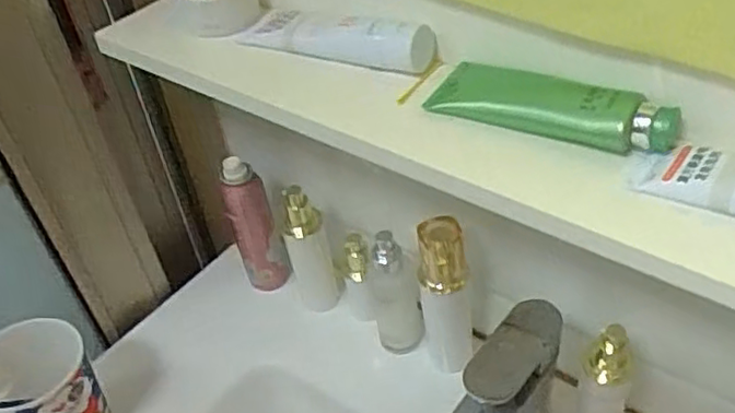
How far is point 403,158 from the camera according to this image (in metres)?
0.44

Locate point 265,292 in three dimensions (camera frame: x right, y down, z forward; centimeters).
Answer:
(-11.1, 9.5, 78.5)

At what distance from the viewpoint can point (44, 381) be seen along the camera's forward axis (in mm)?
569

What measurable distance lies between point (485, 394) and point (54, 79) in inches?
17.19

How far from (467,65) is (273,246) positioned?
344 millimetres

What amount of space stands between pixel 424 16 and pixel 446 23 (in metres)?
0.02

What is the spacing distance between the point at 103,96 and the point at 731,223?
54.5cm

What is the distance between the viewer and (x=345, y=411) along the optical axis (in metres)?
0.69

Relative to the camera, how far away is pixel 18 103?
601mm

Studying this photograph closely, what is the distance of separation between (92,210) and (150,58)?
0.705ft

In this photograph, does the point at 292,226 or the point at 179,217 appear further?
the point at 179,217

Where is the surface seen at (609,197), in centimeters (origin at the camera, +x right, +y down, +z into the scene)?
(14.0, -0.5, 39.8)

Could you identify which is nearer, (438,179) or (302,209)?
(438,179)

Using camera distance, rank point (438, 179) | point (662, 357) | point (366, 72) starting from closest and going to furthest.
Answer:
1. point (438, 179)
2. point (366, 72)
3. point (662, 357)

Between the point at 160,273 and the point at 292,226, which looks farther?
the point at 160,273

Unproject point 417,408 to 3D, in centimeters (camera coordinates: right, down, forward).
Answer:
(4.8, 19.5, 67.1)

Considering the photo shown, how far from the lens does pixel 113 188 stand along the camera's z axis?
721mm

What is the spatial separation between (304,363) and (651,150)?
433mm

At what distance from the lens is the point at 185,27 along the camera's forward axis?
22.40 inches

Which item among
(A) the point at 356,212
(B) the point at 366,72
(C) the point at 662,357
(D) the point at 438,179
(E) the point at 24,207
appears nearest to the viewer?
(D) the point at 438,179

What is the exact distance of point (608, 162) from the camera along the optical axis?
414mm

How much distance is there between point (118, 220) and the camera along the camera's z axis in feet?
2.43

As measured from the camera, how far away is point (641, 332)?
57.9 cm
